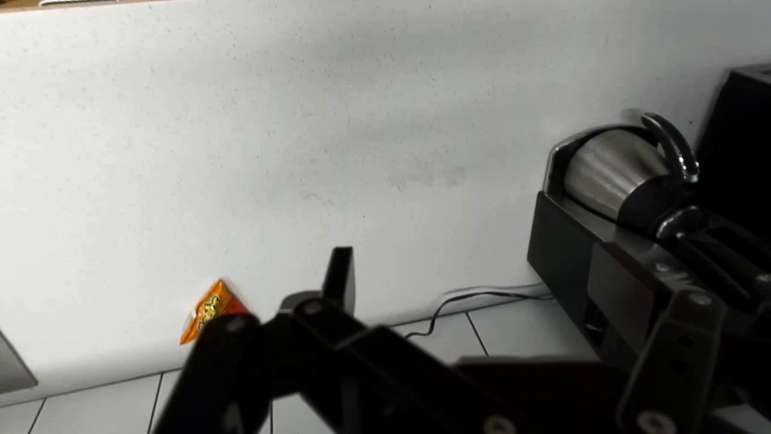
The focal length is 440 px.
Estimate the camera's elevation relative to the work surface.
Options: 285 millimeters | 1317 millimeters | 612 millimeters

612 millimeters

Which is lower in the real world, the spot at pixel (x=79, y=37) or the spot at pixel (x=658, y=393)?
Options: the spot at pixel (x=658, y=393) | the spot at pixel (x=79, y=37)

the spot at pixel (x=79, y=37)

